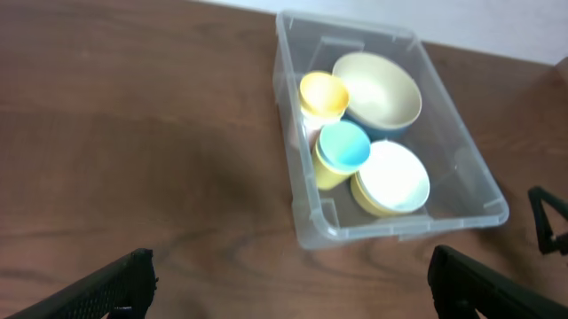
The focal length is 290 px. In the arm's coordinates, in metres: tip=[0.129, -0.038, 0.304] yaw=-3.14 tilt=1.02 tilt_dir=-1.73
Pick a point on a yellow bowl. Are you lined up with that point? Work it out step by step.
Yellow bowl: pixel (324, 93)
Going straight down, the gripper lands at: (220, 313)
Offset right in the picture ≈ 0.105 m
Offset up in the picture ≈ 0.278 m
Picture right, in the arm's axes = (cos(yaw), sin(yaw)) = (cos(-3.14), sin(-3.14)) = (-1.000, -0.002)
Picture up, in the arm's axes = (-sin(yaw), cos(yaw)) = (0.002, -1.000)
Move = offset right × picture right + offset up × picture up = 0.105 × (-1.000, -0.002) + 0.278 × (0.002, -1.000) = (-0.104, -0.278) m
Target = tip + move = (0.129, -0.038) + (-0.104, -0.278) = (0.025, -0.316) m
Distance to move = √((-0.104)² + (-0.278)²) = 0.297 m
Lined up (within 0.02 m)? 0.297 ≥ 0.02, so no
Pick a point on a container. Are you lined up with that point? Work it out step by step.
Container: pixel (466, 204)
Going straight down, the gripper lands at: (220, 313)
Offset right in the picture ≈ 0.333 m
Offset up in the picture ≈ 0.144 m
Picture right, in the arm's axes = (cos(yaw), sin(yaw)) = (cos(-3.14), sin(-3.14)) = (-1.000, -0.002)
Picture up, in the arm's axes = (-sin(yaw), cos(yaw)) = (0.002, -1.000)
Move = offset right × picture right + offset up × picture up = 0.333 × (-1.000, -0.002) + 0.144 × (0.002, -1.000) = (-0.333, -0.145) m
Target = tip + move = (0.129, -0.038) + (-0.333, -0.145) = (-0.204, -0.183) m
Distance to move = √((-0.333)² + (-0.145)²) = 0.363 m
Lined up (within 0.02 m)? 0.363 ≥ 0.02, so no
